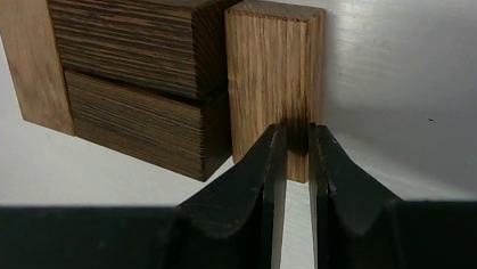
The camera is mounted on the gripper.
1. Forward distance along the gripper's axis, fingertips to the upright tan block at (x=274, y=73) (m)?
0.009 m
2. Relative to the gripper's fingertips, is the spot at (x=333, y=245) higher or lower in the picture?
lower
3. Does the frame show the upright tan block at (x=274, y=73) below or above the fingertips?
above
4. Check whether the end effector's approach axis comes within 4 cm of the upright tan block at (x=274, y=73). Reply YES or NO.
YES
